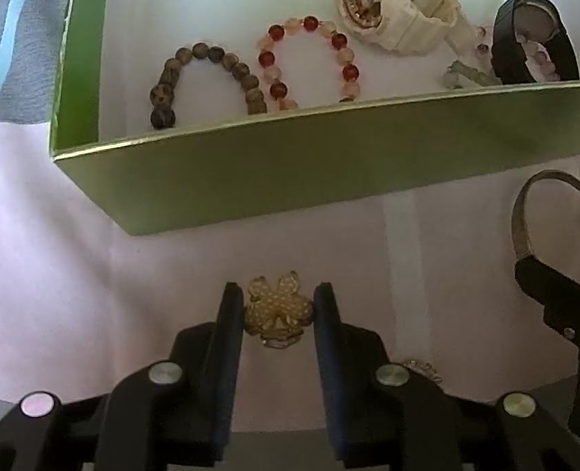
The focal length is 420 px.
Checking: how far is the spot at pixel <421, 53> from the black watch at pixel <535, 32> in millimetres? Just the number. 78
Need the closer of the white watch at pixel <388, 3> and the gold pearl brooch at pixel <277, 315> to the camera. gold pearl brooch
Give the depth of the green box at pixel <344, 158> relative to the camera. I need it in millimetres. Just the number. 128
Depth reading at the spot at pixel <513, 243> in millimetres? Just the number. 168
